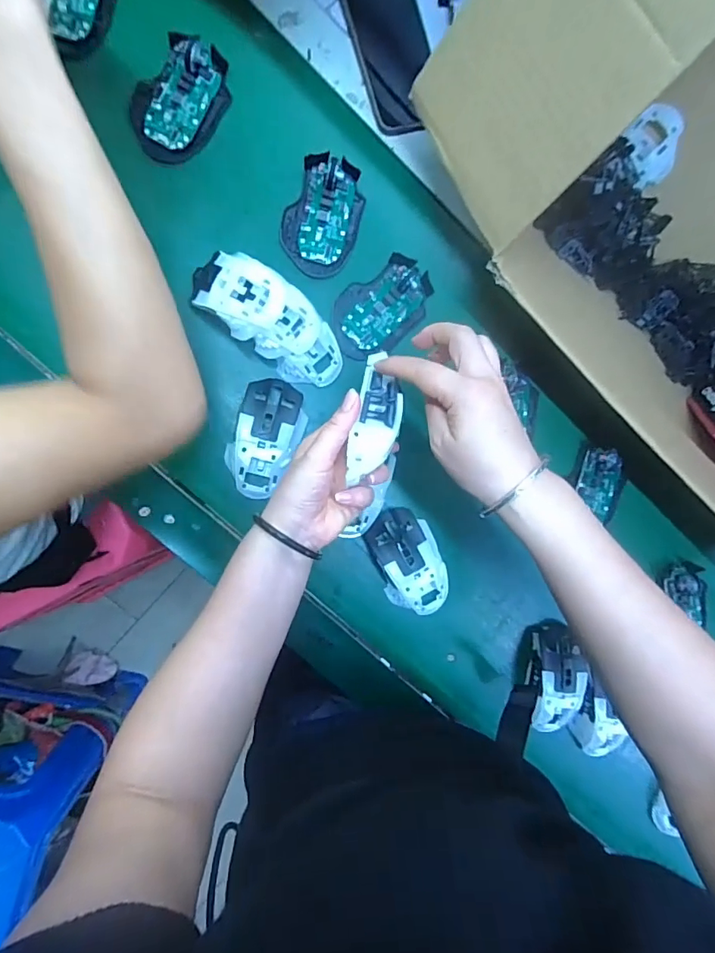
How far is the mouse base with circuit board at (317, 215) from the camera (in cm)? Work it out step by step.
Edges: (344, 157), (303, 274)
True size ≈ 12.4 cm
Apparent size = √((344 - 303)² + (274 - 157)²) = 124 px
Focal length ≈ 490 px
Depth = focal length · true size / apparent size = 490 · 12.4 / 124 = 49.0 cm
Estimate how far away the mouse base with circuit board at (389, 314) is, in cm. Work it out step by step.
Edges: (342, 351), (426, 272)
True size ≈ 11.9 cm
Apparent size = √((426 - 342)² + (351 - 272)²) = 115 px
Depth = focal length · true size / apparent size = 490 · 11.9 / 115 = 50.7 cm
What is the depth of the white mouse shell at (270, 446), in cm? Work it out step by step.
Edges: (284, 381), (245, 497)
True size ≈ 12.0 cm
Apparent size = √((284 - 245)² + (497 - 381)²) = 122 px
Depth = focal length · true size / apparent size = 490 · 12.0 / 122 = 48.2 cm
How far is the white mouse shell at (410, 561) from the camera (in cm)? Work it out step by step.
Edges: (387, 508), (432, 614)
True size ≈ 11.9 cm
Apparent size = √((432 - 387)² + (614 - 508)²) = 115 px
Depth = focal length · true size / apparent size = 490 · 11.9 / 115 = 50.7 cm
